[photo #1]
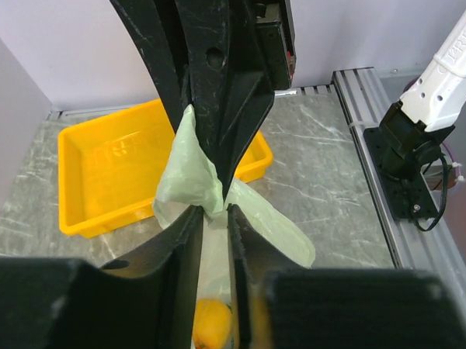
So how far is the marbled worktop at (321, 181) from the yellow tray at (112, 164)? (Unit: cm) The estimated distance from the yellow tray at (112, 164) to the marbled worktop at (321, 181) is 41.8 cm.
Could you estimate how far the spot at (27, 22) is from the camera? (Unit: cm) The spot at (27, 22) sits 59.4 cm from the camera.
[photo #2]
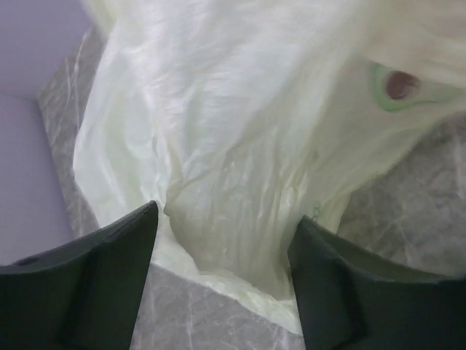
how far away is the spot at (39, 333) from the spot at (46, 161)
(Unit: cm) The distance of the spot at (46, 161) from the spot at (39, 333) is about 59.0 cm.
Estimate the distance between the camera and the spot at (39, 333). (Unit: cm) Judging by eye, the spot at (39, 333) is 6.4 cm from the camera.
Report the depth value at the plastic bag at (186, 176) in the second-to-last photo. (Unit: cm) The plastic bag at (186, 176) in the second-to-last photo has a depth from the camera of 12.7 cm.
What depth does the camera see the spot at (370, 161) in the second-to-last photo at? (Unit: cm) The picture puts the spot at (370, 161) in the second-to-last photo at a depth of 56.5 cm.
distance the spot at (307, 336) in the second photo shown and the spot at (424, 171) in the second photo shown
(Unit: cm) The actual distance between the spot at (307, 336) in the second photo shown and the spot at (424, 171) in the second photo shown is close to 22.3 cm.
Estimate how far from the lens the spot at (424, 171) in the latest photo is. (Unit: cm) The distance between the lens and the spot at (424, 171) in the latest photo is 25.8 cm.
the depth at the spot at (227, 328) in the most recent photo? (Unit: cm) The spot at (227, 328) in the most recent photo appears at a camera distance of 34.9 cm.
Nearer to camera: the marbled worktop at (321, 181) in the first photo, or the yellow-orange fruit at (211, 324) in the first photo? Between the marbled worktop at (321, 181) in the first photo and the yellow-orange fruit at (211, 324) in the first photo, the lens is nearest to the yellow-orange fruit.
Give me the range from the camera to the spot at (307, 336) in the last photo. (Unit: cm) Looking through the camera, the spot at (307, 336) in the last photo is about 10.5 cm away.
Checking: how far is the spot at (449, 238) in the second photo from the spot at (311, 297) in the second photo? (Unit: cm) distance from the spot at (449, 238) in the second photo to the spot at (311, 297) in the second photo is roughly 21.9 cm
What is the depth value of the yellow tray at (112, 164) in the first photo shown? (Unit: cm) The scene depth at the yellow tray at (112, 164) in the first photo shown is 62.4 cm.
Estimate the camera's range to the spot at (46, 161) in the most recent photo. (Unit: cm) Along the camera's viewing axis, the spot at (46, 161) in the most recent photo is 55.5 cm out.
